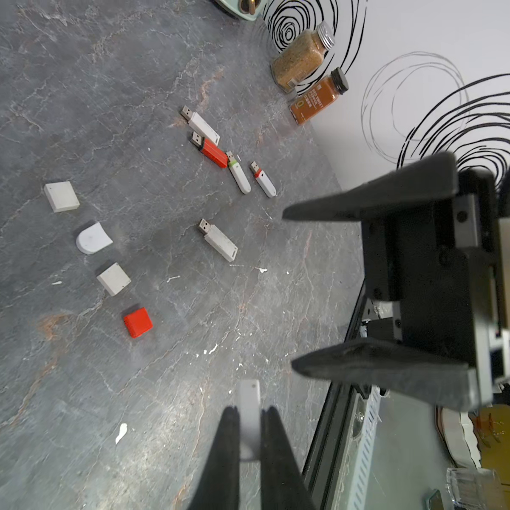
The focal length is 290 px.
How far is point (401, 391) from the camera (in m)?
0.13
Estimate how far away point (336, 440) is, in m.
0.38
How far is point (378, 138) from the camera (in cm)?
65.3
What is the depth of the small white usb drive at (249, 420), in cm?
9.5
